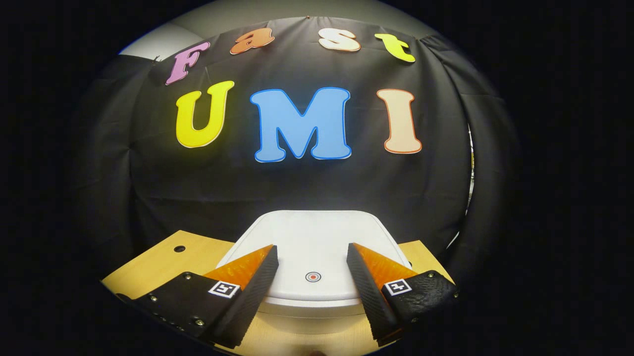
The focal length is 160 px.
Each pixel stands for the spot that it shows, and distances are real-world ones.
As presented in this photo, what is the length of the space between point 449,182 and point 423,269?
44.4 centimetres

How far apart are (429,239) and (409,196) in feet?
0.965

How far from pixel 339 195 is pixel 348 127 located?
27.4cm

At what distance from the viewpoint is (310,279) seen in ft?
0.371

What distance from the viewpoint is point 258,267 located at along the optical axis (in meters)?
0.096

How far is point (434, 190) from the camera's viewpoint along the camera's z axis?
0.550m

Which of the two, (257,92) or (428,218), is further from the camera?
(428,218)

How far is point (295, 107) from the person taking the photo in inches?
19.15

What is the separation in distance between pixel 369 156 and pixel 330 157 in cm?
14.2

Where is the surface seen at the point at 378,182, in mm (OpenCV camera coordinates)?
(229, 0, 550)

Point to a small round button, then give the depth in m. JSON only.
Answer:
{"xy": [312, 277], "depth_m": 0.116}

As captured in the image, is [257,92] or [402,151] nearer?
[257,92]

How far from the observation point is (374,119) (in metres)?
0.510

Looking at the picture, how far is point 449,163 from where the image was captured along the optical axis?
520 millimetres

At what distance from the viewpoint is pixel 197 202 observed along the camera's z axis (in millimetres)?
524

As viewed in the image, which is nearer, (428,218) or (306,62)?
(306,62)

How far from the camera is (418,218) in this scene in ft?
1.889

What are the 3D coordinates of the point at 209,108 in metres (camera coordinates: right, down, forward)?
(-0.408, -0.323, 0.449)
